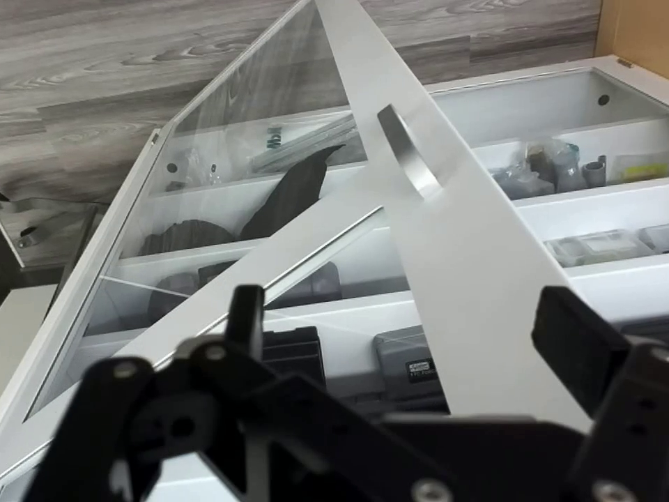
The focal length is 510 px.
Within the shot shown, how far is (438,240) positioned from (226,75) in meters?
1.268

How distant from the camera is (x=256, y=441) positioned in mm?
94

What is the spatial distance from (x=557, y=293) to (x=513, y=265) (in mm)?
81

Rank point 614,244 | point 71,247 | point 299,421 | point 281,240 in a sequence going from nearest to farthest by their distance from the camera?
point 299,421
point 281,240
point 614,244
point 71,247

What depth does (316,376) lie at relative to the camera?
2.464ft

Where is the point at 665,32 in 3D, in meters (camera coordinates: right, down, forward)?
(0.735, -0.488, 1.188)

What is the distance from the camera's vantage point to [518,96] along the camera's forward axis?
1.379 metres

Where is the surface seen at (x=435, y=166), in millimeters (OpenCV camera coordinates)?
(63, -53, 326)

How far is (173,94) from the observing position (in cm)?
142.7

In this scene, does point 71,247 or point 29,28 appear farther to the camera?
point 71,247

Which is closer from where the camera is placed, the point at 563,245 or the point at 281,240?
the point at 281,240

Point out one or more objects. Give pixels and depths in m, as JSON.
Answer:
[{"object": "door", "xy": [461, 272], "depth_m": 0.250}]

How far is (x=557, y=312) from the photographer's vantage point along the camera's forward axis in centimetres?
15.2

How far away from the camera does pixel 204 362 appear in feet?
0.360

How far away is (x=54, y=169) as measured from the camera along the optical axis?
1.522 meters

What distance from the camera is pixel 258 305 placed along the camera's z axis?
0.140m

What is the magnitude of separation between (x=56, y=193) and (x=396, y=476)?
5.743 ft

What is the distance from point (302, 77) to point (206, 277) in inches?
31.48
